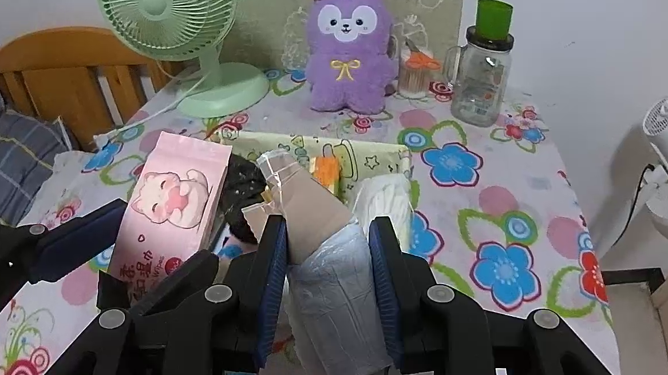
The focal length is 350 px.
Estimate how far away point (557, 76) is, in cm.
56.6
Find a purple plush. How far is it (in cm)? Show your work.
Location: (348, 29)
Edges: (309, 45), (387, 45)
Size in pixels = 387 - 309 = 78 px
True size ~ 12.0 cm
Distance from the camera = focal length * true size / size in pixels = 350 * 12.0 / 78 = 53.8 cm
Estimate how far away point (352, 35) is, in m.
0.511
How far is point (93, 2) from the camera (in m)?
0.656
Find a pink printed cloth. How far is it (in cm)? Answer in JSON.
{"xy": [501, 230], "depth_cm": 35.2}
